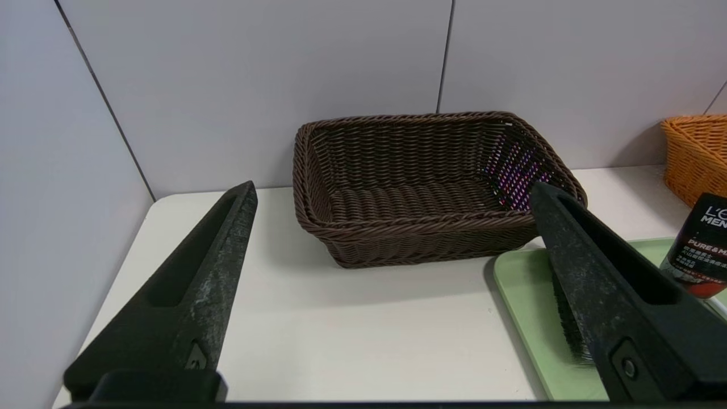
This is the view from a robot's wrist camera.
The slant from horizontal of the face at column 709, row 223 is 78 deg.
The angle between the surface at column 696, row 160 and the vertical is 26 deg.
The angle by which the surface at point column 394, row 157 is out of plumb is 7 deg.
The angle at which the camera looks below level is 41 deg.
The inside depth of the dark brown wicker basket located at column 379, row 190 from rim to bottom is 9.5 cm.
